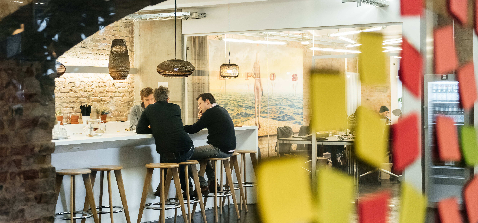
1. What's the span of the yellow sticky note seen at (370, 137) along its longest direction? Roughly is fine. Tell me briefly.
Best guess, 8 cm.
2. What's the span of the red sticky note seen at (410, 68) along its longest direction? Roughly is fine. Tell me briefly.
Best guess, 8 cm.
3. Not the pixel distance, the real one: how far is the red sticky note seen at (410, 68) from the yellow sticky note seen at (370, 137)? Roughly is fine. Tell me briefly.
About 12 cm, straight-line.
